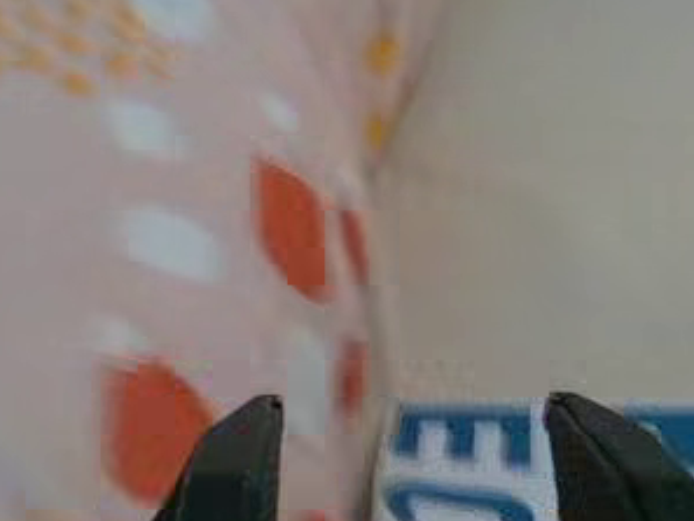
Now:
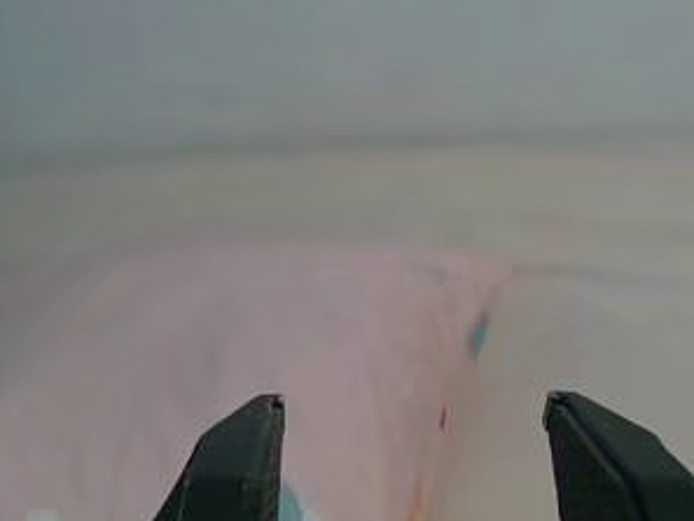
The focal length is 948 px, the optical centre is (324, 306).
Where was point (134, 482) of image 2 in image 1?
out of view
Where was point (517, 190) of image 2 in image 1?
out of view
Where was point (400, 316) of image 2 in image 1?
out of view
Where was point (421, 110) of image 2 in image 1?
out of view
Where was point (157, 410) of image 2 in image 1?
out of view
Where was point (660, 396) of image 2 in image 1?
out of view
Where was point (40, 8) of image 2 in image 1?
out of view
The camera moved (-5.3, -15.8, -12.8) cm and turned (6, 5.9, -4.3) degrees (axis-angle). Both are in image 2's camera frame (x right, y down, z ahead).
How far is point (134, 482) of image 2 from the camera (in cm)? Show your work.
Same point in image 1: out of view, so can't triangulate
Depth by eye ≈ 39.1 cm
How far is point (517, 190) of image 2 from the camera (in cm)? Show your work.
Same point in image 1: out of view, so can't triangulate
Depth by eye ≈ 85.2 cm
